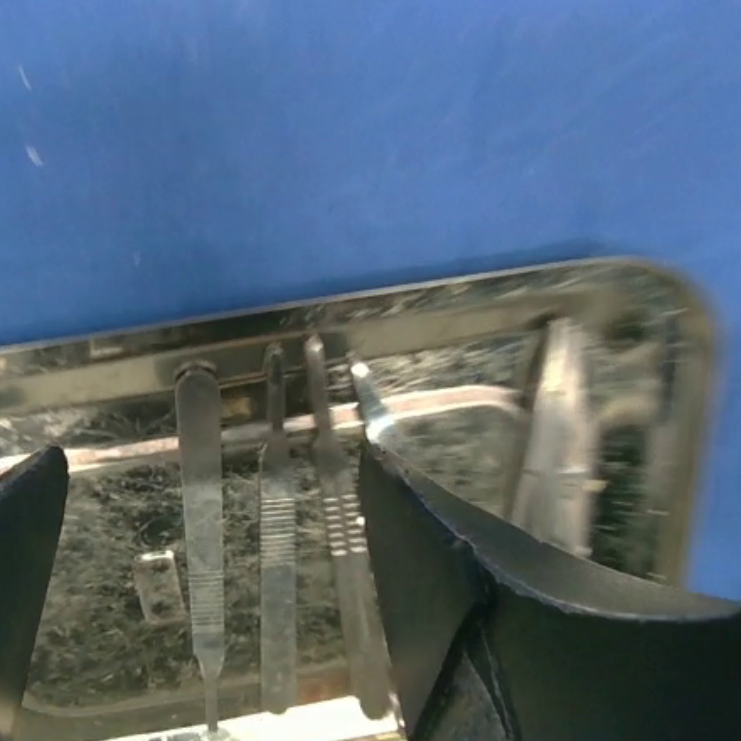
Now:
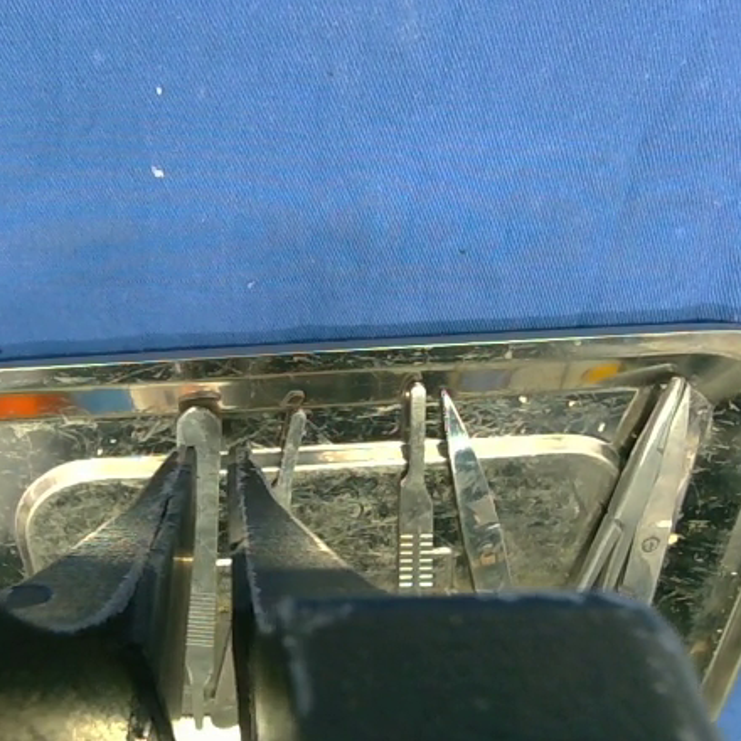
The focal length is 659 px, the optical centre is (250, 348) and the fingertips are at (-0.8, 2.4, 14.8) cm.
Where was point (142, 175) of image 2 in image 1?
[20, 162]
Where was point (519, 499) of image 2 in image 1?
[436, 457]
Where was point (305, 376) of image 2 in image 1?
[207, 350]
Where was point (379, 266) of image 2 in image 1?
[255, 230]
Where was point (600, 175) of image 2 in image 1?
[445, 124]
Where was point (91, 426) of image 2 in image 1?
[5, 425]
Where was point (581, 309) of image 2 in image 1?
[456, 254]
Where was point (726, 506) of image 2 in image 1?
[636, 444]
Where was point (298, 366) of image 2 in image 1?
[198, 339]
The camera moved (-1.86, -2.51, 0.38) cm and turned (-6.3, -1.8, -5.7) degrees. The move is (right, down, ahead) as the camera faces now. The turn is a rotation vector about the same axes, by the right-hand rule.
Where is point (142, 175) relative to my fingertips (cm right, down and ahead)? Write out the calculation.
Same point in image 1: (20, 162)
Lens distortion: small
Without the rotation = (20, 162) rotated by (6.3, 1.8, 5.7) degrees = (58, 61)
Disparity in y = 61 - 175 = -114 px
Pixels from centre = 61 - 348 = -287 px
Depth = (focal length * move down - pixels from centre * move ahead) / disparity = (659 * (-2.51) - (-287) * 0.38) / (-114) = (-1654.09 - (-109.06)) / (-114) = -1545.03 / (-114) = 13.6 cm
Right of the camera = (x - centre x) * depth / focal length = (142 - 250) * 13.6 / 659 = -2.2 cm
Down from the camera = (y - centre y) * depth / focal length = (175 - 348) * 13.6 / 659 = -3.6 cm
Offset = (right, down, depth) - fingertips = (-2.2, -3.6, 13.6) - (-0.8, 2.4, 14.8) = (-1.4, -6.0, -1.2) cm
Would closing now pinch that exact spot? no
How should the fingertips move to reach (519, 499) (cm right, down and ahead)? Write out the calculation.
Same point in image 1: (436, 457)
Lens distortion: small
Without the rotation = (436, 457) rotated by (6.3, 1.8, 5.7) degrees = (448, 403)
Disparity in y = 403 - 499 = -96 px
Pixels from centre = 403 - 348 = 55 px
Depth = (focal length * move down - pixels from centre * move ahead) / disparity = (659 * (-2.51) - 55 * 0.38) / (-96) = (-1654.09 - 20.9) / (-96) = -1674.99 / (-96) = 17.4 cm
Right of the camera = (x - centre x) * depth / focal length = (519 - 250) * 17.4 / 659 = 7.1 cm
Down from the camera = (y - centre y) * depth / focal length = (499 - 348) * 17.4 / 659 = 4.0 cm
Offset = (right, down, depth) - fingertips = (7.1, 4.0, 17.4) - (-0.8, 2.4, 14.8) = (7.9, 1.6, 2.6) cm
Would closing now pinch that exact spot? no
